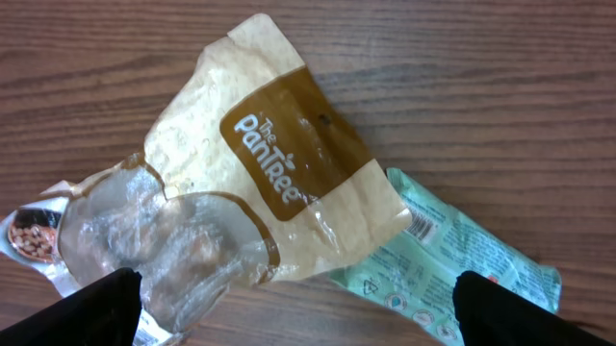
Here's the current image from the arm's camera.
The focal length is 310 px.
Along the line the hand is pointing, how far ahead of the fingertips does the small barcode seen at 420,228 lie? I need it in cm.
I'd say 8.0 centimetres.
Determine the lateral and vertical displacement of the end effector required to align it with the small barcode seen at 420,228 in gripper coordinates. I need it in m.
Shift 0.066 metres to the right and 0.034 metres down.
